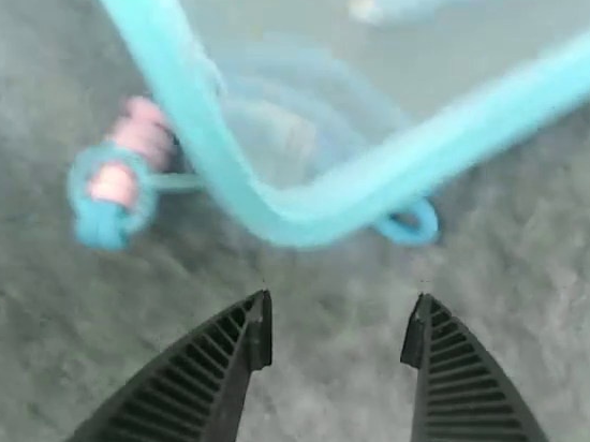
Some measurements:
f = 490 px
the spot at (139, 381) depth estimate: 94 mm
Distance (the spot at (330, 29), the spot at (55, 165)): 96 mm
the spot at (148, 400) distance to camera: 90 mm
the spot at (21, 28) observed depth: 146 mm
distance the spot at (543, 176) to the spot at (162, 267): 131 mm
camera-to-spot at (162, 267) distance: 159 mm
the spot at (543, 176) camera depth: 165 mm
